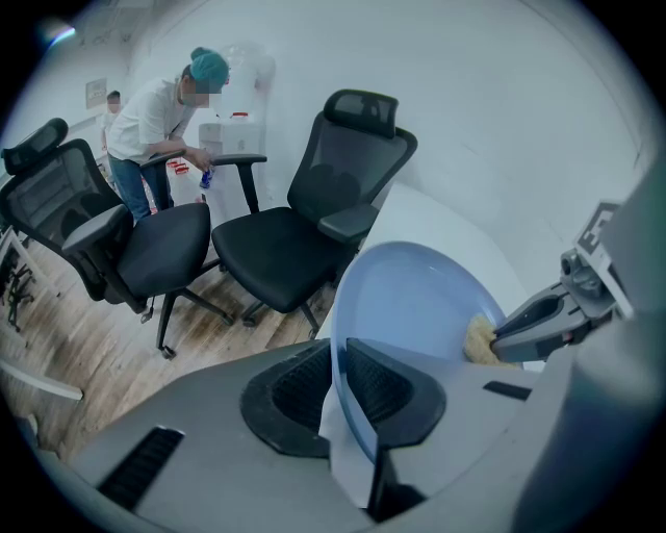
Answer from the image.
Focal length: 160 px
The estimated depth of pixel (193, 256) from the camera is 467 mm.
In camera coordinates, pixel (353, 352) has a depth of 97 mm.
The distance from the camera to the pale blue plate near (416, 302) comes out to 165 mm.
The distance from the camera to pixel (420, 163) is 640 mm.
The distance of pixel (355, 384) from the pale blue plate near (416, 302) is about 113 mm.
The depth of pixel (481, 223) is 665 mm.
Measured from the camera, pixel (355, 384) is 95 mm away.
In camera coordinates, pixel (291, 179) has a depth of 936 mm.
